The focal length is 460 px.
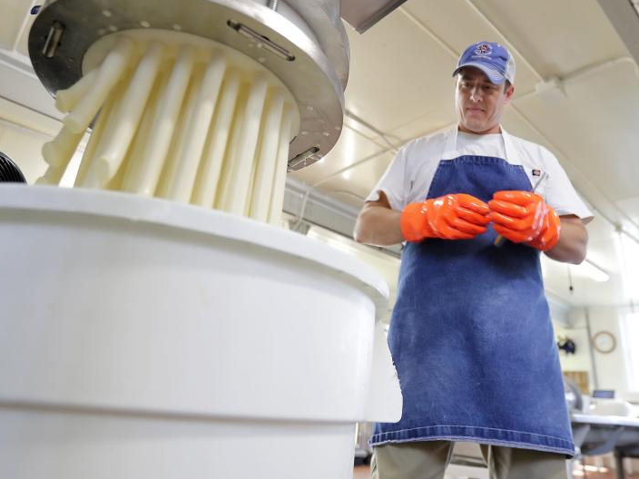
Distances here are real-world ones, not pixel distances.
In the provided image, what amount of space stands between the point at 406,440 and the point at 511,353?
205mm

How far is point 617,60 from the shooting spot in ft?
7.28

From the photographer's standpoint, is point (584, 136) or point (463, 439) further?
point (584, 136)

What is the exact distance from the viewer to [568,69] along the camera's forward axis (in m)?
2.32

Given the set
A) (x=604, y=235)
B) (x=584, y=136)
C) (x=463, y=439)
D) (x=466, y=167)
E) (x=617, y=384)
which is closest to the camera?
(x=463, y=439)

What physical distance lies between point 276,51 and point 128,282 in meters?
0.23

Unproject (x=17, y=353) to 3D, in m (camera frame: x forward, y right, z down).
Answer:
(0.20, -0.14, 0.05)

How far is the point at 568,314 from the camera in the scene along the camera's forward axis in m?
7.42

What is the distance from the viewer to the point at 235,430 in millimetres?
237

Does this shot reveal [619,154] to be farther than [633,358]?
No

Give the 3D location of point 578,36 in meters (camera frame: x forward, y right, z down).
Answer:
(2.11, 1.15, -0.91)

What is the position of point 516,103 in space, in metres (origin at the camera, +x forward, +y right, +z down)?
(2.55, 1.05, -0.74)

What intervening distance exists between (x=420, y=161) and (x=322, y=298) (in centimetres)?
72

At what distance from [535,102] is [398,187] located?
77.5 inches

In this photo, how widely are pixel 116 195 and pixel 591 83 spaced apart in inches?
107

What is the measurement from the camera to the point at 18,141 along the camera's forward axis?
7.81 ft

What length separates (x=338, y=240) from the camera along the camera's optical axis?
13.8ft

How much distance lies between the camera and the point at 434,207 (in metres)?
0.77

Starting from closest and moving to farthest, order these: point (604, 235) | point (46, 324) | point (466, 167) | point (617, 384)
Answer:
1. point (46, 324)
2. point (466, 167)
3. point (604, 235)
4. point (617, 384)

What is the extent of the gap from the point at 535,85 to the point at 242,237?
8.49 ft

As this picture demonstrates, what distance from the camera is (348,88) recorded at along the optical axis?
97.1 inches

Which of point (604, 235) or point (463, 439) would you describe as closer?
point (463, 439)

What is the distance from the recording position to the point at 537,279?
0.83 metres
